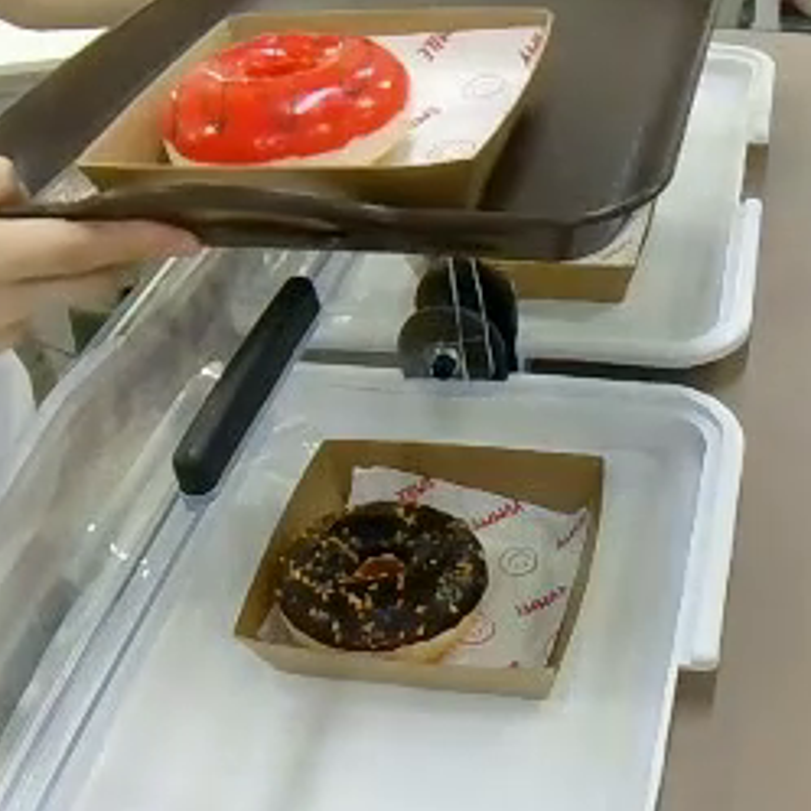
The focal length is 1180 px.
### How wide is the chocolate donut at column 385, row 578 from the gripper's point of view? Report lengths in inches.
3.6 inches

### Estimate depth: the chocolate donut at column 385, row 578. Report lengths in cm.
51.1 centimeters

